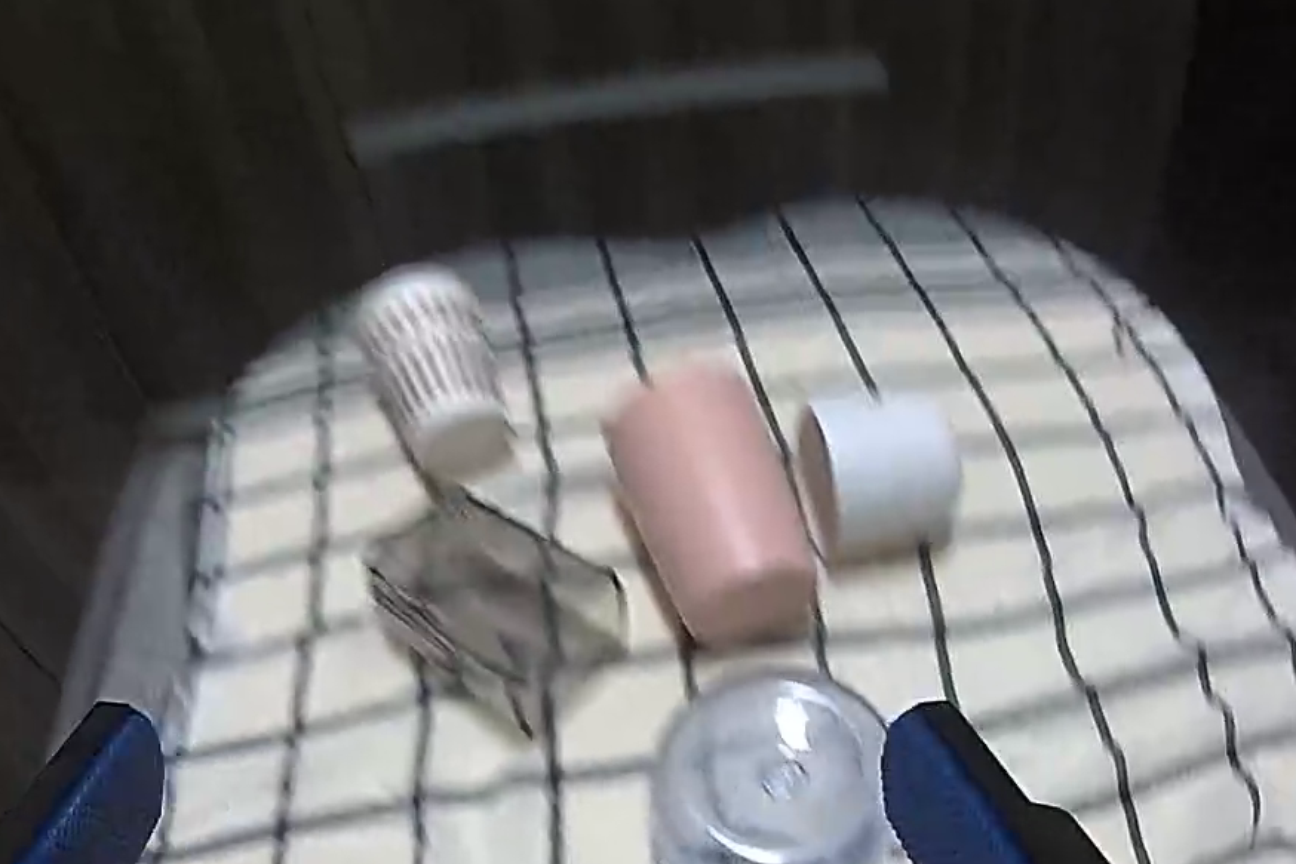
Say someone nudges the patterned white cup near <432, 372> straight toward the middle of the picture. Would it slide right or left? right
Between the checked cloth near <1124, 580> and the image centre, which has the smaller pixel x-coordinate, the centre or the object? the centre
With col = 1 - int(2 * x / width), which index would the patterned white cup near <432, 372> get, column 0 or column 1? column 1
